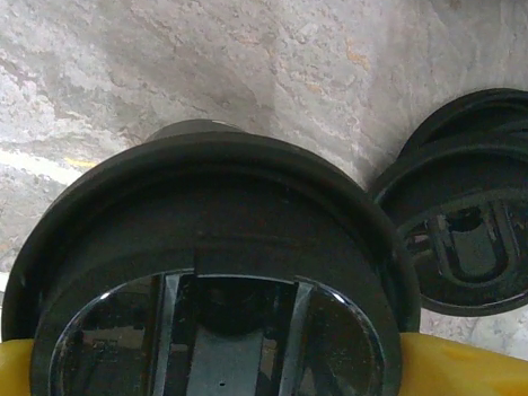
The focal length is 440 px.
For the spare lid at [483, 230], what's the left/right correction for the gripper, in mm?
Right 105 mm

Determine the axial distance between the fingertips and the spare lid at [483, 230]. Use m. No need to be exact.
Around 0.08 m

